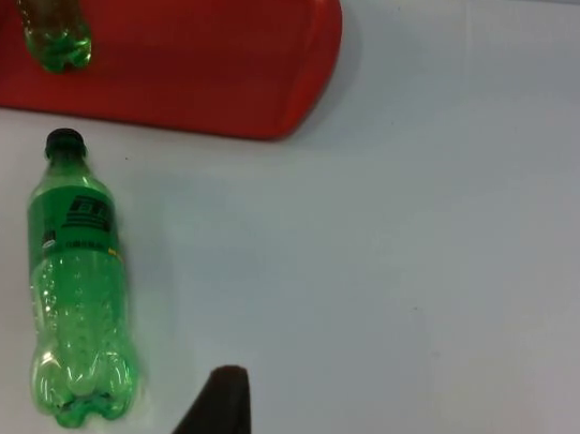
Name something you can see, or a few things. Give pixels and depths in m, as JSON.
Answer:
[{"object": "tray", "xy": [205, 42], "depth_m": 0.666}]

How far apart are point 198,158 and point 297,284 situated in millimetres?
157

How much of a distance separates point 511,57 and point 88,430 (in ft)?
1.694

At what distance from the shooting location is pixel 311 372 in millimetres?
430

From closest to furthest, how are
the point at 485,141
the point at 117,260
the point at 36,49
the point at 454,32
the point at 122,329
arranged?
the point at 122,329, the point at 117,260, the point at 485,141, the point at 36,49, the point at 454,32

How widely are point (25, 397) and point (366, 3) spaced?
0.527 meters

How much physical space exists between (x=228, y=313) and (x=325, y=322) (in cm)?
6.8

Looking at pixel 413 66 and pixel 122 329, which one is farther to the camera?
pixel 413 66

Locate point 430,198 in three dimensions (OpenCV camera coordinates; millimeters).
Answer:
(114, -15, 533)

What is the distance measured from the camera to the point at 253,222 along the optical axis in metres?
0.516

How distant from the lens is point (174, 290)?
472mm

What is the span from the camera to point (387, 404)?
16.38 inches

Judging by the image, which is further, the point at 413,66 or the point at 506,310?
the point at 413,66

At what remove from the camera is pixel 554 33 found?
2.247ft

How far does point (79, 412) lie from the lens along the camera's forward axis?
390mm

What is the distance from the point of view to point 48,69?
630mm

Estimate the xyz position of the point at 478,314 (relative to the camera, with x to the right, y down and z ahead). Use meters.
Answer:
(0.132, 0.069, 0.461)

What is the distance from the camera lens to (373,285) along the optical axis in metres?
0.476
